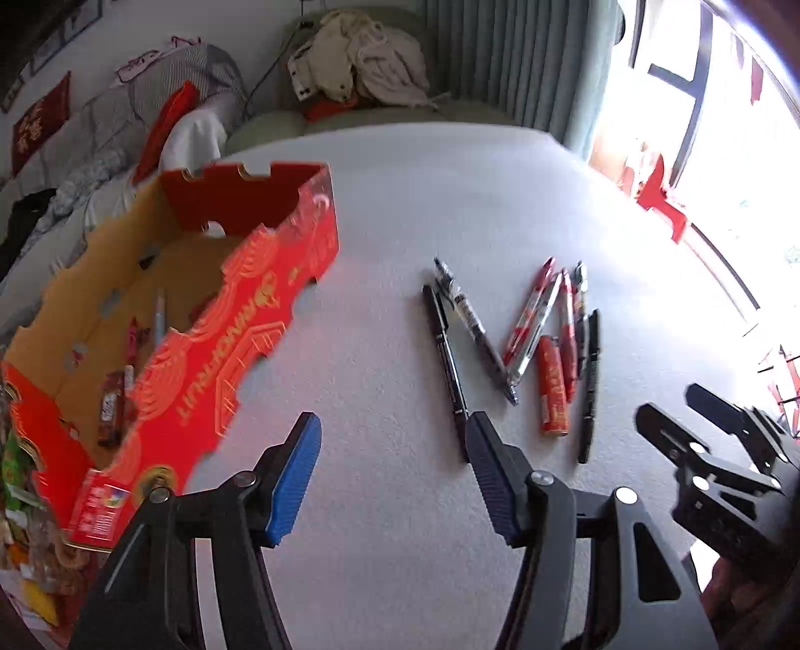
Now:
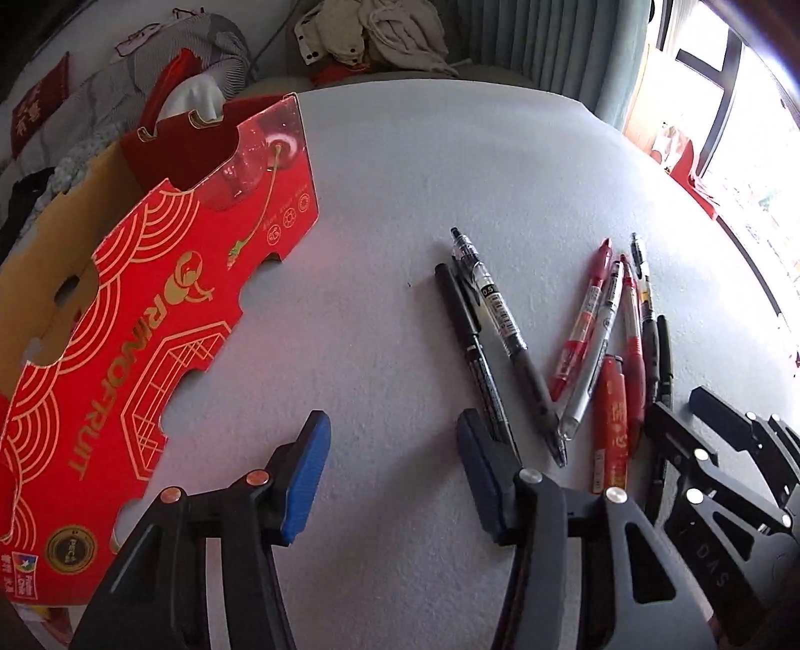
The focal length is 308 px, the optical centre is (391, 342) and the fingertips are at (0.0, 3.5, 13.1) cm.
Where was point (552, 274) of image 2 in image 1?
[507, 286]
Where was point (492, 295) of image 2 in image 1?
[462, 301]
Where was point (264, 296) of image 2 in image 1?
[305, 307]
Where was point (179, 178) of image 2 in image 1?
[220, 211]
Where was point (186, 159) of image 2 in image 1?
[231, 198]
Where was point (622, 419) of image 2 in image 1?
[558, 375]
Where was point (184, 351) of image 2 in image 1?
[258, 339]
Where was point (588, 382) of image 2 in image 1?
[526, 350]
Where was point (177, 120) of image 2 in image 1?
[225, 169]
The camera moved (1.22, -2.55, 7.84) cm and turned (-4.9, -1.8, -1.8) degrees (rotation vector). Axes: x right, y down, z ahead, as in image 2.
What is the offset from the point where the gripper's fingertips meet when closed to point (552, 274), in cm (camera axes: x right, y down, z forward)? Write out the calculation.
Same point in image 1: (507, 286)
Lens distortion: too large to triangulate
Depth ≈ 16.7 cm
Right of the camera ≈ 9.8 cm
Down from the camera ≈ -4.1 cm
From the fingertips = (right, down, depth) − fingertips = (9.8, -4.1, 16.7) − (0.0, 3.5, 13.1) = (9.8, -7.6, 3.6) cm
Would the fingertips close on that exact spot? no
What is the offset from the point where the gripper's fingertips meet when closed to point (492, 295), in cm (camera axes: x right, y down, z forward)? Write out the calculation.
Same point in image 1: (462, 301)
Lens distortion: small
Without the rotation = (462, 301) rotated by (4.9, 1.8, 1.8) degrees = (475, 276)
Parallax in y = 276 − 295 = -19 px
Pixels from centre = 276 − 342 = -66 px
Depth = (focal length × move down − pixels from centre × move ahead) ÷ parallax = (308 × (-2.55) − (-66) × 7.84) ÷ (-19) = (-785.4 − (-517.44)) ÷ (-19) = -267.96 ÷ (-19) = 14.1 cm
Right of the camera ≈ 4.8 cm
Down from the camera ≈ -2.2 cm
From the fingertips = (right, down, depth) − fingertips = (4.8, -2.2, 14.1) − (0.0, 3.5, 13.1) = (4.8, -5.7, 1.0) cm
Would the fingertips close on that exact spot? no
